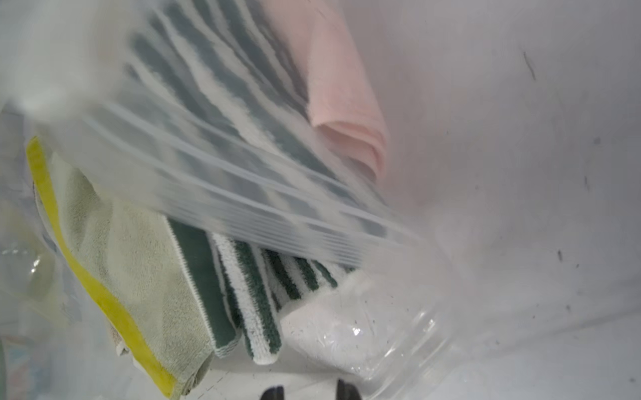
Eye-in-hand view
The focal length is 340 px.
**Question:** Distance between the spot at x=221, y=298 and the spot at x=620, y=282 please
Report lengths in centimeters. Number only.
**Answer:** 18.3

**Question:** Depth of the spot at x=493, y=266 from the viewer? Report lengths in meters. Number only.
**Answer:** 0.171

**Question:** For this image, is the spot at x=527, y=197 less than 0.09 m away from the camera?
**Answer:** no

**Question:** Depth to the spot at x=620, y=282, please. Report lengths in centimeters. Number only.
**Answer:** 14.5

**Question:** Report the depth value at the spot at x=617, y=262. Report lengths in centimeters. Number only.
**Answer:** 14.6

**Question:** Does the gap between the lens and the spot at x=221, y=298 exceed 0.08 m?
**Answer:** yes

